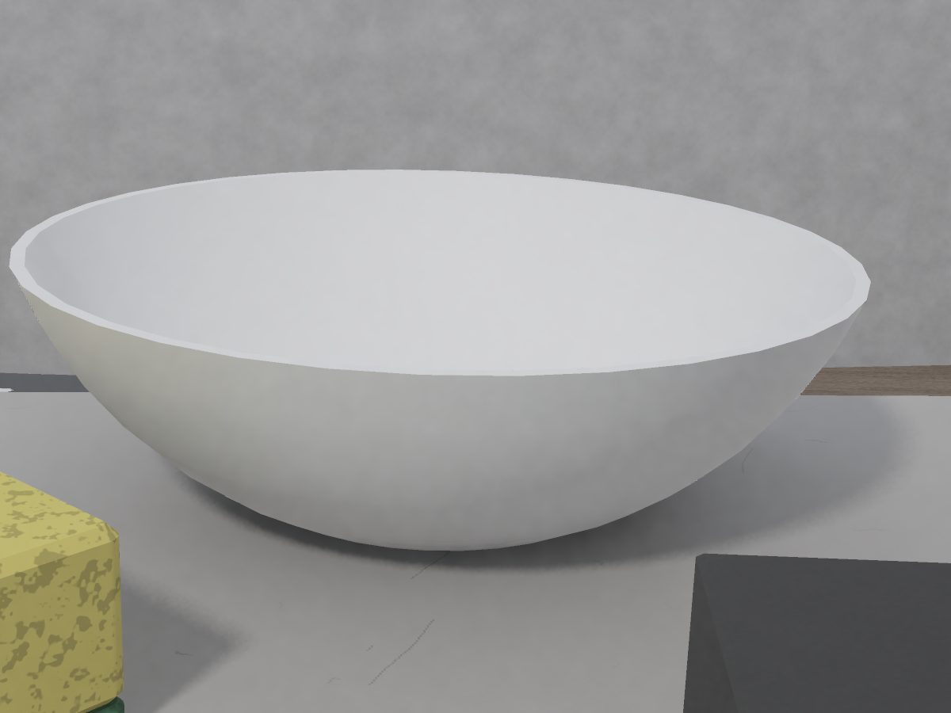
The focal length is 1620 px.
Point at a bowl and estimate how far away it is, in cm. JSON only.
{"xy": [439, 309], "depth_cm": 43.3}
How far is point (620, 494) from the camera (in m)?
0.307
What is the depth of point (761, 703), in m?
0.153
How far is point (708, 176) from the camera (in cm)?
281.9
